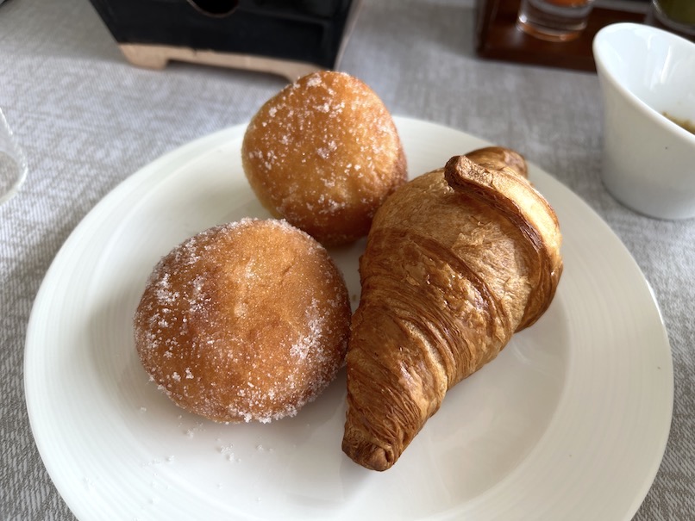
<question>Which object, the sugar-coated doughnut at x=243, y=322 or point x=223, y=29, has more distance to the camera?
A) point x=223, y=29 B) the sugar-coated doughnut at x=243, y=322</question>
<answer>A)</answer>
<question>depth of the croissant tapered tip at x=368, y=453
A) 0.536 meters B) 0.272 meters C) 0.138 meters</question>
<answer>B)</answer>
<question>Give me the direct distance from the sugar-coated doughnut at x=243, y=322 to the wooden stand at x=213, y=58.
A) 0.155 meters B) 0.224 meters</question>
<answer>B)</answer>
